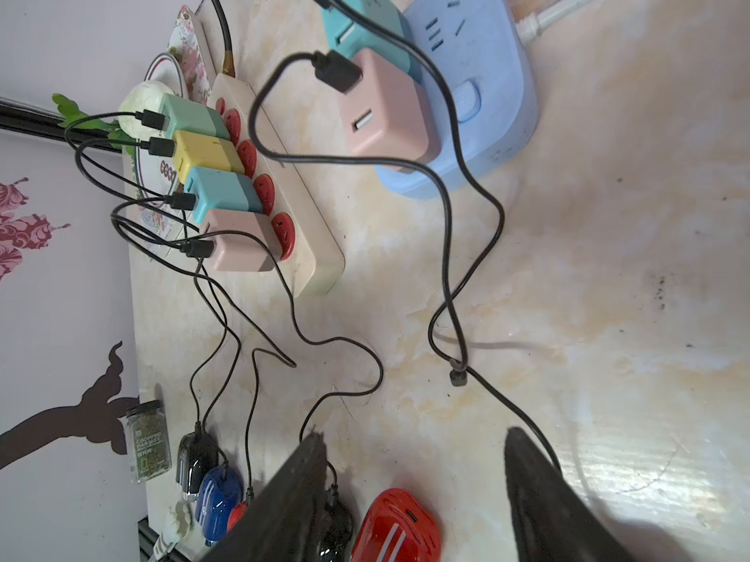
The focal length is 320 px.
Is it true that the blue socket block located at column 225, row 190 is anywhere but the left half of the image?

no

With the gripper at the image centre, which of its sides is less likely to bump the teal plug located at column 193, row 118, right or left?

right

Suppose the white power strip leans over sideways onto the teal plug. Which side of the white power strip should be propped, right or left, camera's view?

left

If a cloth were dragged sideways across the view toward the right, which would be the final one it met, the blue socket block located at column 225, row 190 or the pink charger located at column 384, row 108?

the pink charger

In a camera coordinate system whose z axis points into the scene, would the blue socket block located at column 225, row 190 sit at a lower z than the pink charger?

no

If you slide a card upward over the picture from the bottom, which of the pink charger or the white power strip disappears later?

the pink charger

